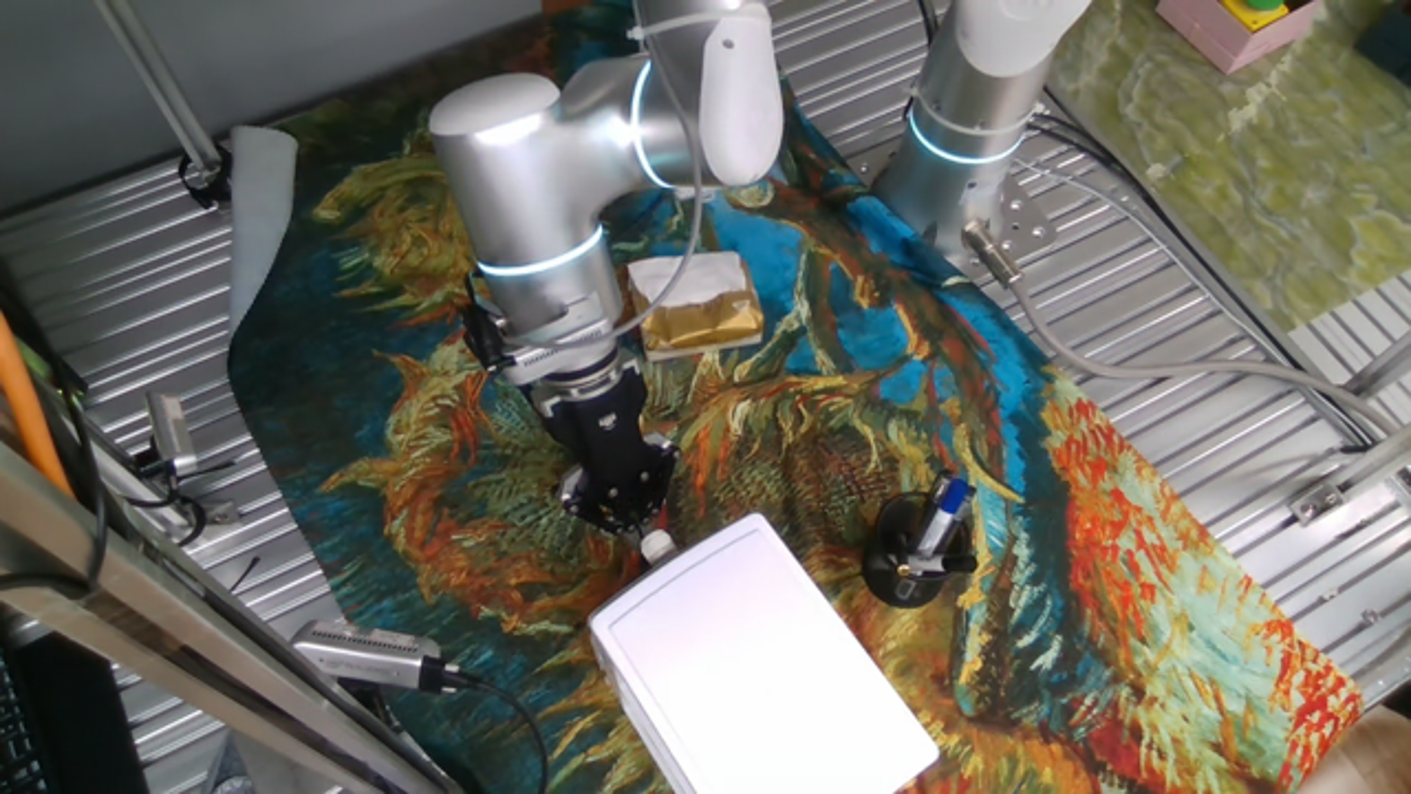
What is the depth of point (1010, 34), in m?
0.925
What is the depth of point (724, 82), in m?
0.725
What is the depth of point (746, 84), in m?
0.734
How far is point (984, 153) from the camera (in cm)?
106.8
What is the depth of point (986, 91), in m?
0.993
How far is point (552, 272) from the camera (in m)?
0.758
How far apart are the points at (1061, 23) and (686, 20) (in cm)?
38.4
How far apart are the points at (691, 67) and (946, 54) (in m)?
0.367
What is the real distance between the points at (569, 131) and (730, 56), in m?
0.127
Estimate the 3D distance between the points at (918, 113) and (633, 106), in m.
0.434
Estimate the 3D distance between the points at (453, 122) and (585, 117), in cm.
9.7
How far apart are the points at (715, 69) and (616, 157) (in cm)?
10.0
